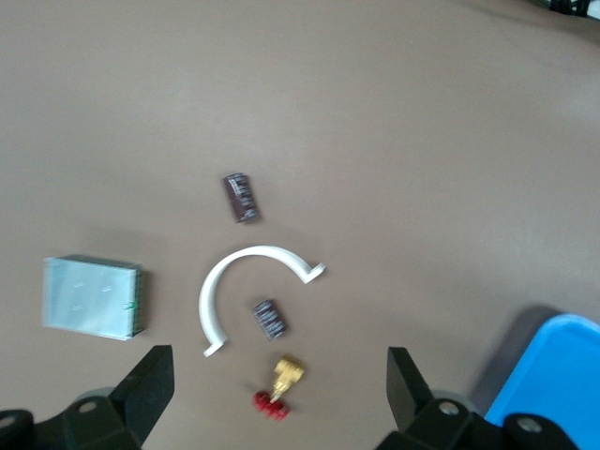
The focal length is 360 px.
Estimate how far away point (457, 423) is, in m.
0.098
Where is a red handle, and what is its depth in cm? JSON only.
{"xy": [272, 406], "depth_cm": 47.6}
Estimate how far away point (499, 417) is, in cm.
46.8
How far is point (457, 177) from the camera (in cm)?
45.5
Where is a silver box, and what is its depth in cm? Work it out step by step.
Pixel: (92, 297)
Opposite edges: (43, 290), (143, 303)
Apparent span = sqrt((143 - 43)**2 + (303 - 290)**2) = 101 px
Real span ~ 13.4 cm
Depth = focal length * real span / apparent span = 360 * 13.4 / 101 = 47.8 cm
